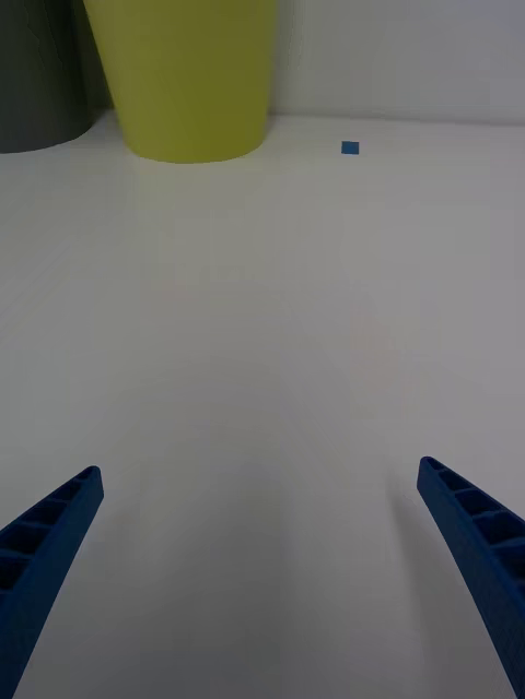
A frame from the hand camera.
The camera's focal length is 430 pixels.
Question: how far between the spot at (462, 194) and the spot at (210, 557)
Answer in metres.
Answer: 0.375 m

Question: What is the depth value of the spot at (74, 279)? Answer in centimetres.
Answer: 28.7 cm

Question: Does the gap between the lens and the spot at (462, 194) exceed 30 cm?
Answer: yep

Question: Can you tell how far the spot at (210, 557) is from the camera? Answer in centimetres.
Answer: 16.1 cm

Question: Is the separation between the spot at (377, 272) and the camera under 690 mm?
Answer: yep

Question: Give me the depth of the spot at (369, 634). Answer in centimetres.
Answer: 14.3 cm

